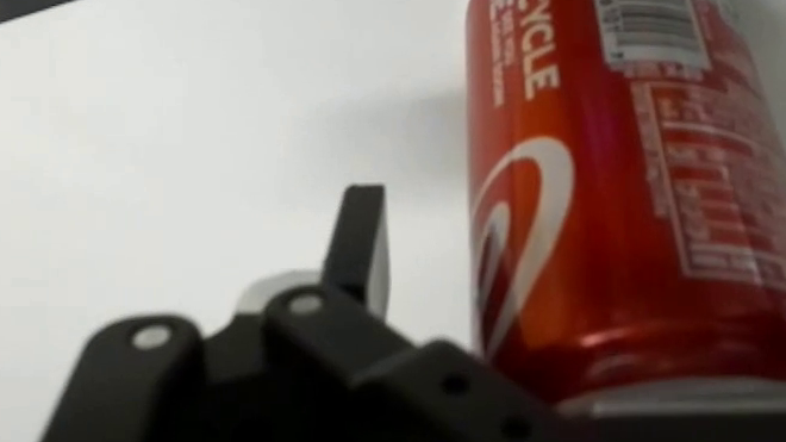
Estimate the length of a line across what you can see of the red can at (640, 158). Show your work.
True span ≈ 5.2 cm
Endpoints: (471, 166), (782, 152)
Span in the image = √((782 - 471)² + (166 - 152)²) = 311 px
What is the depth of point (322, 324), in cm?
10.8
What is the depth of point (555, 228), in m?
0.128
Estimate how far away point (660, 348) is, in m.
0.113
